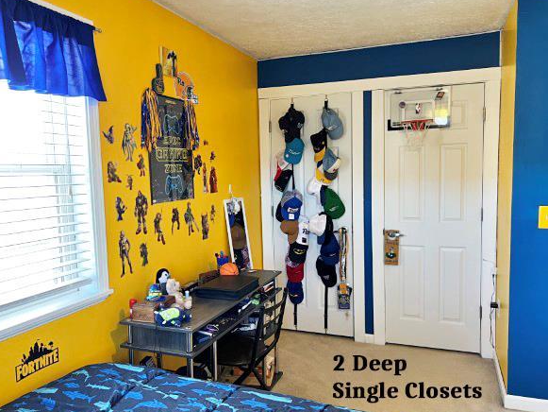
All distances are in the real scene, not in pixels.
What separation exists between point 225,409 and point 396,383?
194 centimetres

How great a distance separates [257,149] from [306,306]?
4.98ft

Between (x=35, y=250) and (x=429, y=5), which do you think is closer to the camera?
(x=35, y=250)

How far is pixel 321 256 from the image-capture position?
412 cm

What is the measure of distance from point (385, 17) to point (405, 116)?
3.03ft

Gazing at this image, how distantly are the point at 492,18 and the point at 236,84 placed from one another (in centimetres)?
194

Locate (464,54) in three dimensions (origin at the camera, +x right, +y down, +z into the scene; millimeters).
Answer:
(1489, -1183, 3673)

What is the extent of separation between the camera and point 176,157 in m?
2.96

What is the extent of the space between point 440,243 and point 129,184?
8.43 ft

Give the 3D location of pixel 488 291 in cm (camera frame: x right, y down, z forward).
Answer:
(171, 68, 373)

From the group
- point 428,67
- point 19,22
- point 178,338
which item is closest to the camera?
point 19,22

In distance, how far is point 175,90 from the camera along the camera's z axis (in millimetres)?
2931

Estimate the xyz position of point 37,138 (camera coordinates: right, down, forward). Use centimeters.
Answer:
(-104, -30, 201)

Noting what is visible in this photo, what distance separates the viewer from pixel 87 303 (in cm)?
219

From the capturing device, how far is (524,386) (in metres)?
2.90

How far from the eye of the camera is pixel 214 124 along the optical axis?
347cm

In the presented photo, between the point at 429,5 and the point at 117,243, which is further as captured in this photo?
the point at 429,5

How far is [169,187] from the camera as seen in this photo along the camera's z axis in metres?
2.89

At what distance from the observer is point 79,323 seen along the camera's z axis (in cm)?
218

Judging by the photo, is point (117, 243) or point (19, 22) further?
point (117, 243)

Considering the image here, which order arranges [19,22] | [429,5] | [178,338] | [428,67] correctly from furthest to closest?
[428,67] → [429,5] → [178,338] → [19,22]

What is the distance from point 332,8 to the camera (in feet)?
9.69

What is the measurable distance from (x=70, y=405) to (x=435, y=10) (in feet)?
10.0
